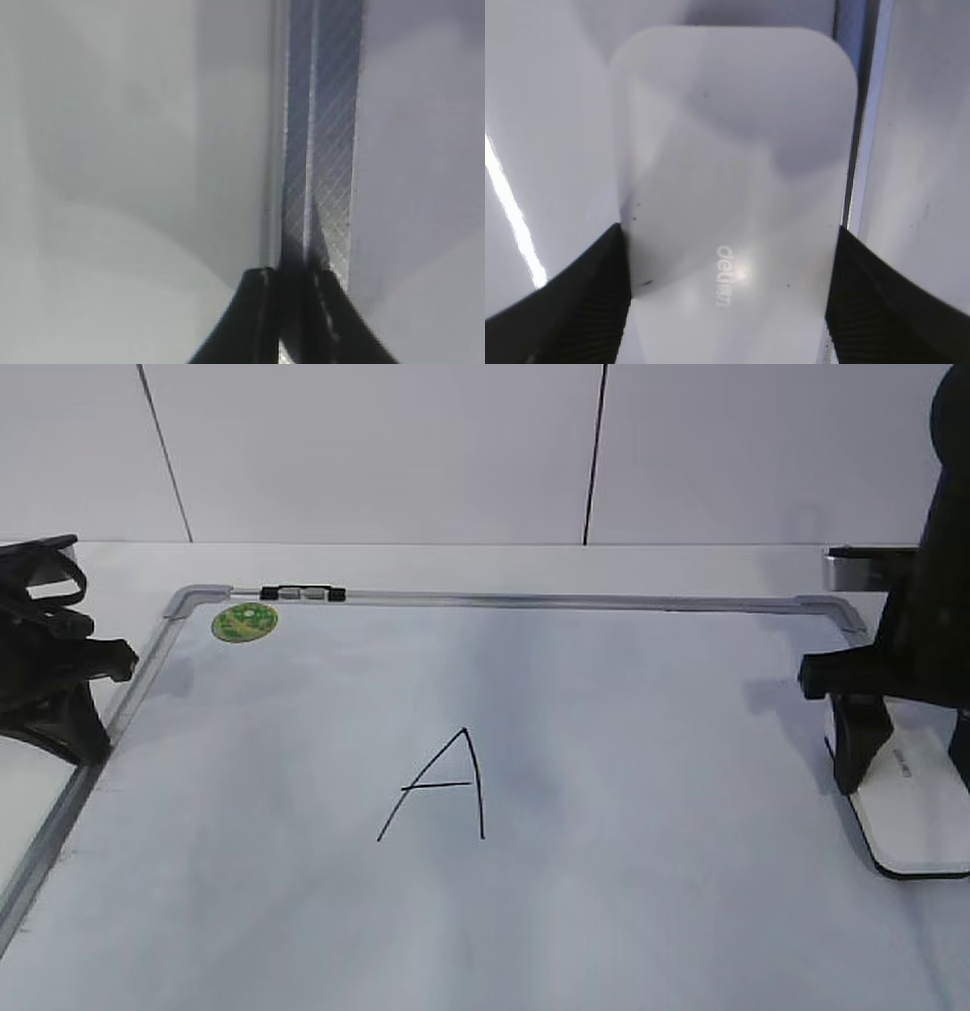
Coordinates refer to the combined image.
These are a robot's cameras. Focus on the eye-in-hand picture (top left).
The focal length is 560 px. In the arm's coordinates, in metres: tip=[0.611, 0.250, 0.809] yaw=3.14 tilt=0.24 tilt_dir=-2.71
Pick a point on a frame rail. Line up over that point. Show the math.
Frame rail: pixel (324, 114)
Going straight down, the gripper lands at: (285, 299)
Offset right in the picture ≈ 0.004 m
Offset up in the picture ≈ 0.044 m
Picture right, in the arm's axes = (cos(yaw), sin(yaw)) = (cos(3.14), sin(3.14)) = (-1.000, 0.002)
Picture up, in the arm's axes = (-sin(yaw), cos(yaw)) = (-0.002, -1.000)
Move = offset right × picture right + offset up × picture up = 0.004 × (-1.000, 0.002) + 0.044 × (-0.002, -1.000) = (-0.004, -0.044) m
New position = tip + move = (0.611, 0.250) + (-0.004, -0.044) = (0.607, 0.206) m
Distance to move = √((-0.004)² + (-0.044)²) = 0.044 m
Lined up already (within 0.02 m)? 0.044 ≥ 0.02, so no
